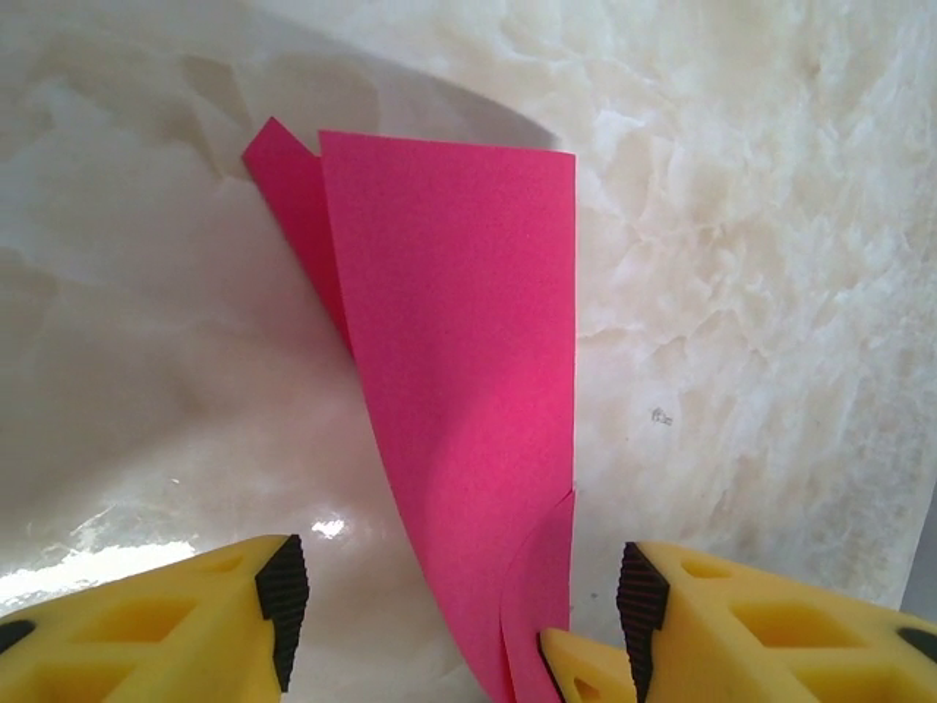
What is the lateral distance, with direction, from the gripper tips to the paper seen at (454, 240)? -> left by 0.2 cm
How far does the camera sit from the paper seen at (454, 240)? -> approx. 13.5 cm
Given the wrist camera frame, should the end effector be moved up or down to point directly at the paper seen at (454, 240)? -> up
